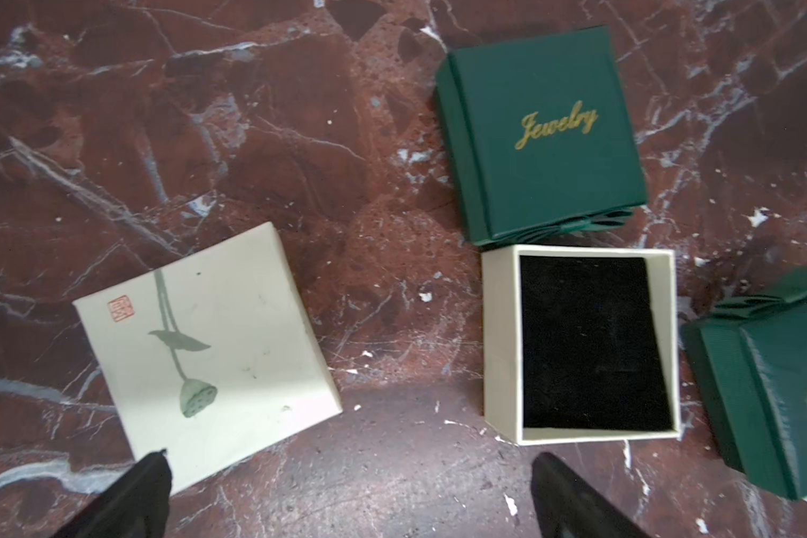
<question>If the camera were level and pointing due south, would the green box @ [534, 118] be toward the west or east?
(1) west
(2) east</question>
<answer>1</answer>
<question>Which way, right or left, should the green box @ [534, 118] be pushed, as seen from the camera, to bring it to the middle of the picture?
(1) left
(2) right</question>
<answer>1</answer>
